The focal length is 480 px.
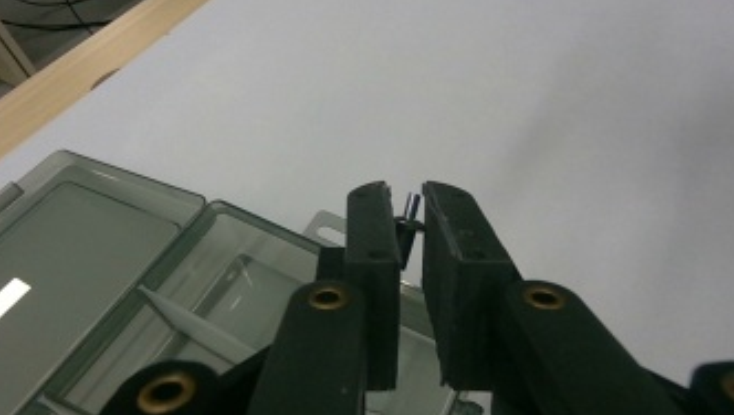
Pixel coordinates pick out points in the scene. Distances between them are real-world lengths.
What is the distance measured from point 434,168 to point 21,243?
228 millimetres

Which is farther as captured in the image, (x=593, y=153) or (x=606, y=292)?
(x=593, y=153)

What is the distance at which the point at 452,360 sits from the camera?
0.07 m

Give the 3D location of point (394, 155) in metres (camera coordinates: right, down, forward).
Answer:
(0.016, -0.031, 0.282)

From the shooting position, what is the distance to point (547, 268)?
0.758 feet

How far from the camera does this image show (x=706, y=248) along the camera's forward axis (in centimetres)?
23.1

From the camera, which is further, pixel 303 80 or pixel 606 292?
pixel 303 80

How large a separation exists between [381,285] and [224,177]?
22.7 centimetres

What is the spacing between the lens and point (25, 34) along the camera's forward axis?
1.41m

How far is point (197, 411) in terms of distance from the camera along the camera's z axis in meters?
0.05

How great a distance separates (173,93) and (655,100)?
1.041 ft

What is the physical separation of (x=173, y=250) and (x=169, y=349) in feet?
0.15

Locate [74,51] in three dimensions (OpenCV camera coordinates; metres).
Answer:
(-0.251, -0.133, 0.403)

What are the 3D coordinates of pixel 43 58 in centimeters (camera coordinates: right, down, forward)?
(-90.7, -41.8, 131.9)

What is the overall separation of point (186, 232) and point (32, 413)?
84 mm

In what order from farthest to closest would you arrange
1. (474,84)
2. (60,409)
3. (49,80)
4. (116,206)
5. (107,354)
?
(49,80)
(474,84)
(116,206)
(107,354)
(60,409)

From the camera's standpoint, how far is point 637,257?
0.23m

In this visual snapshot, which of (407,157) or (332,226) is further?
(407,157)

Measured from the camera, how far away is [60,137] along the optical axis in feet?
1.02

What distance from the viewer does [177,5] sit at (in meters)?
0.44

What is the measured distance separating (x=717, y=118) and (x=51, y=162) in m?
0.40

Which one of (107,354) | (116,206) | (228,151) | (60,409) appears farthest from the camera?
(228,151)

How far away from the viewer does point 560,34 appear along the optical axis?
34.6 centimetres
